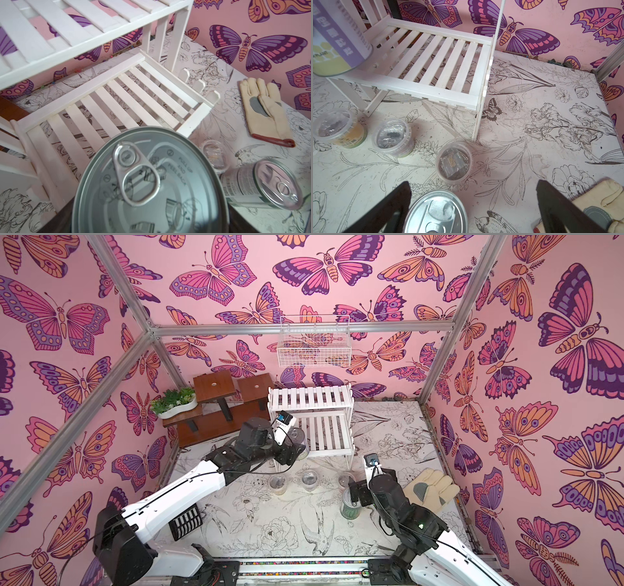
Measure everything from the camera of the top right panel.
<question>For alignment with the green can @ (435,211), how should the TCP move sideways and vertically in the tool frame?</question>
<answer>Left 47 millimeters and down 76 millimeters</answer>
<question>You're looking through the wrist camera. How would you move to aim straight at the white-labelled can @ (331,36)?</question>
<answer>Left 150 millimeters and up 95 millimeters</answer>
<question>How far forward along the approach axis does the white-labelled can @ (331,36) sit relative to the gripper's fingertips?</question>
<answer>91 millimeters</answer>
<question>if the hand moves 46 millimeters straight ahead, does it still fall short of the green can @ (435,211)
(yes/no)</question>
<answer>No</answer>
